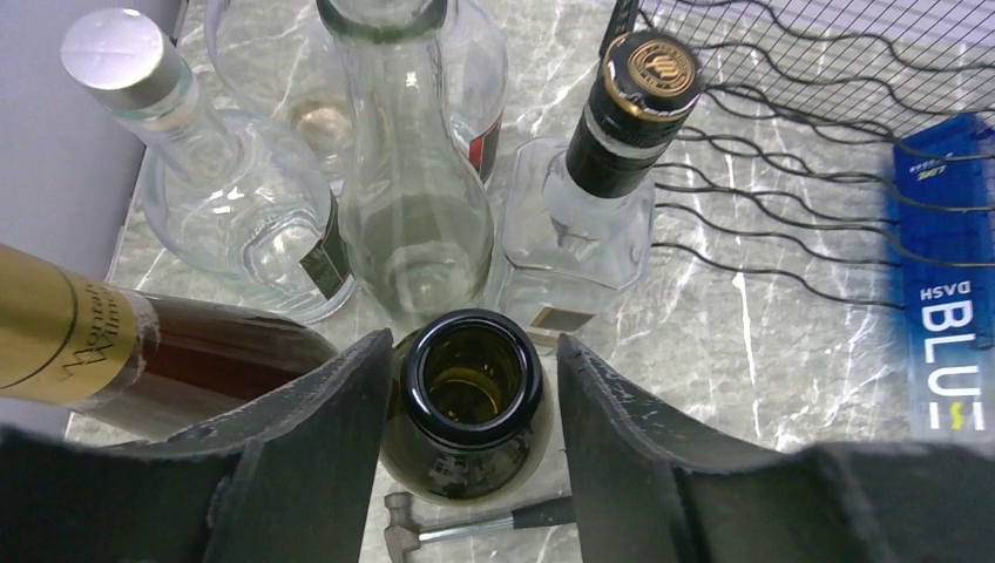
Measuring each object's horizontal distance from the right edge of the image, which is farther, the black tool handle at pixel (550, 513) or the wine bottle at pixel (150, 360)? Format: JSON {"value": "the wine bottle"}
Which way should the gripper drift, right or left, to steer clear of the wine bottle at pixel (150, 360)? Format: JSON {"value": "right"}
